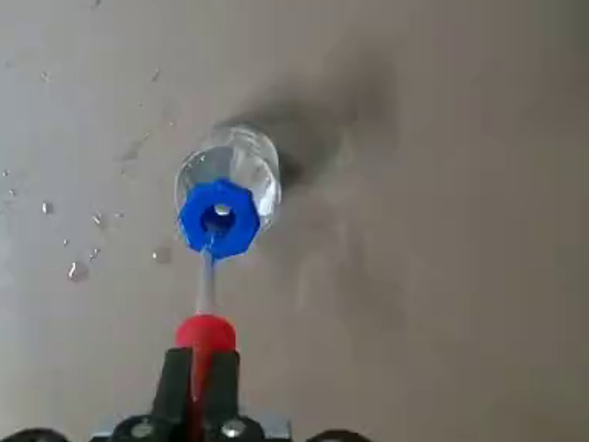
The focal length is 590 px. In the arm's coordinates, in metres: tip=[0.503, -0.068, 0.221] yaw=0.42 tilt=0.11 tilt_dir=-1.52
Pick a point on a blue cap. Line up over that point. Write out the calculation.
Blue cap: at (230, 231)
Where the gripper would land: (229, 239)
Offset right in the image ≈ 0.000 m
Offset up in the image ≈ 0.003 m
Image right, in the arm's axes = (cos(yaw), sin(yaw)) = (cos(0.42), sin(0.42)) = (0.913, 0.408)
Image up, in the arm's axes = (-sin(yaw), cos(yaw)) = (-0.408, 0.913)
Move = offset right × image right + offset up × image up = 0.000 × (0.913, 0.408) + 0.003 × (-0.408, 0.913) = (-0.001, 0.003) m
Target = tip + move = (0.503, -0.068) + (-0.001, 0.003) = (0.502, -0.065) m
Distance to move = √((-0.001)² + 0.003²) = 0.003 m
Lined up already (within 0.02 m)? 0.003 < 0.02, so yes
